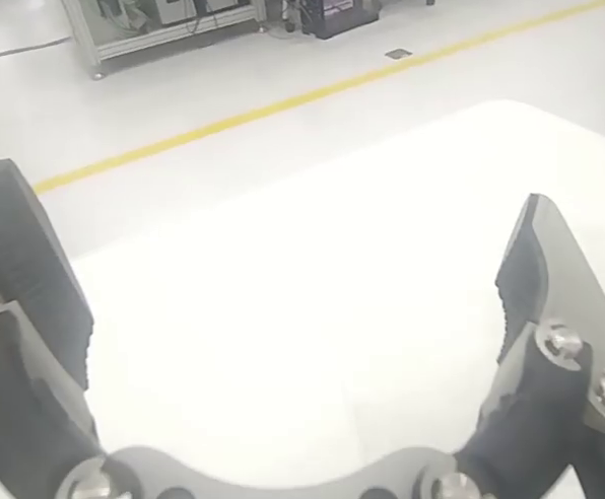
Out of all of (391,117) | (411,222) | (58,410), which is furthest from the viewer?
(391,117)

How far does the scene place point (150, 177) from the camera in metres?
2.065

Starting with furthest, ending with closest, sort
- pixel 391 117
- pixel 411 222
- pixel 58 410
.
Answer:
pixel 391 117 → pixel 411 222 → pixel 58 410

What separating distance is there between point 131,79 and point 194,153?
1.187m

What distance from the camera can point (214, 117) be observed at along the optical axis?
7.849ft

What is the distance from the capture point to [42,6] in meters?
4.759

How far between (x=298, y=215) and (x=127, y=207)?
1.496 metres

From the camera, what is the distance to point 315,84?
2518 mm

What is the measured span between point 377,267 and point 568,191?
10.26 inches

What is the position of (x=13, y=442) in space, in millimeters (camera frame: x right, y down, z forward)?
(-39, 26, 67)

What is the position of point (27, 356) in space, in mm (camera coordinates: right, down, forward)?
(-42, 16, 74)

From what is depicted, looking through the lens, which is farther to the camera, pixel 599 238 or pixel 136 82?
pixel 136 82

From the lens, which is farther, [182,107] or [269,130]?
[182,107]

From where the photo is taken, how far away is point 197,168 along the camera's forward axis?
2069 mm

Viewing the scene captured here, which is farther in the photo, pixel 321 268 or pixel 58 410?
pixel 321 268

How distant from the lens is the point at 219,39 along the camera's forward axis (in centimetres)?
328.9

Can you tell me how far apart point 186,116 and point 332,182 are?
2.005 m

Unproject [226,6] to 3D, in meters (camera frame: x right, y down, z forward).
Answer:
(-0.514, -1.646, 3.094)

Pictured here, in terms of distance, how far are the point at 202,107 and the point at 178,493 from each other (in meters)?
2.614

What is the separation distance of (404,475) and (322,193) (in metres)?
0.586

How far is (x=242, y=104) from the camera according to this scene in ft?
8.059

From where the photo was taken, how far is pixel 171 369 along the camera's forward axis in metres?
0.469

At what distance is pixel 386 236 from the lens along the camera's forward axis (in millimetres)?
567
